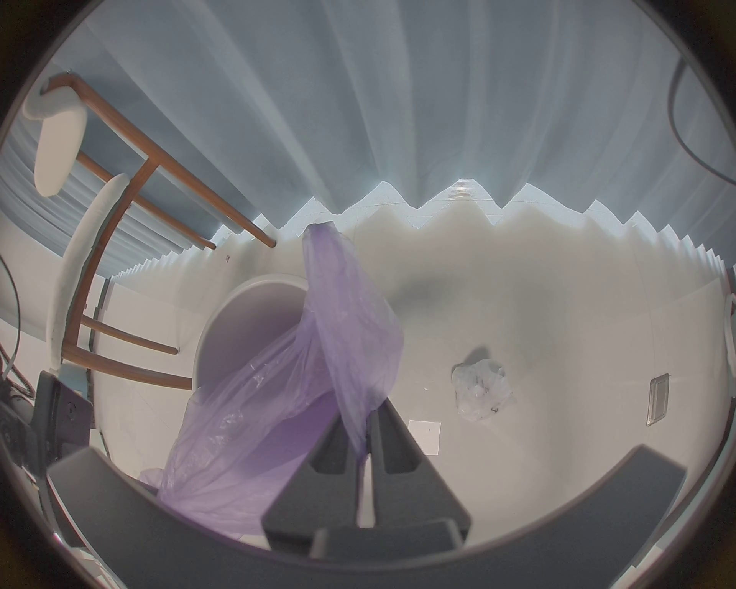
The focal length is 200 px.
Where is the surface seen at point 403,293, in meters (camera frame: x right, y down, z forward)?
(0.077, -0.002, 0.413)

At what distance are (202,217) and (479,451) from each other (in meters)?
1.032

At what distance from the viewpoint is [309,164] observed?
34.5 centimetres

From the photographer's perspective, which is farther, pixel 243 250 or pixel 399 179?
pixel 243 250

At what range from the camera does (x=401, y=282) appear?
42.4cm

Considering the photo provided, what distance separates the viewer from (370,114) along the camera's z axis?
287mm

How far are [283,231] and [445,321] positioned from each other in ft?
1.740

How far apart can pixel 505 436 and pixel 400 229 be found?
498 millimetres

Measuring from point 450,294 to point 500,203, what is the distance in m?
0.251

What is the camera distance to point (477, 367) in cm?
29.6

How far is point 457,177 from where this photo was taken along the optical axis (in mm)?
416

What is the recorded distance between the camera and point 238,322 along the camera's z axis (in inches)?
7.68

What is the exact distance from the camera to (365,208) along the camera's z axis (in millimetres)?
524

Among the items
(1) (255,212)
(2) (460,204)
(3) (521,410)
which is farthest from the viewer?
(1) (255,212)

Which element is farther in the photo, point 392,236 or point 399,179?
point 392,236

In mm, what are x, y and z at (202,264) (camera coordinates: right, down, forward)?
(-672, -126, 662)

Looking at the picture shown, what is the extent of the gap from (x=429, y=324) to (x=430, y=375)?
9.8 cm

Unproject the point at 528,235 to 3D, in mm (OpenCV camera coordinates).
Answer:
(382, -142, 379)

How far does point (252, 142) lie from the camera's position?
328 mm

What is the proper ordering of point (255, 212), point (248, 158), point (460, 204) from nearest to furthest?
point (248, 158) < point (460, 204) < point (255, 212)

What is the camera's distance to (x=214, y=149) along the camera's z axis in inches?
11.50

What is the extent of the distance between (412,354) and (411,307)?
3.73 inches

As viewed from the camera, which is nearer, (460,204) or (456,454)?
(456,454)
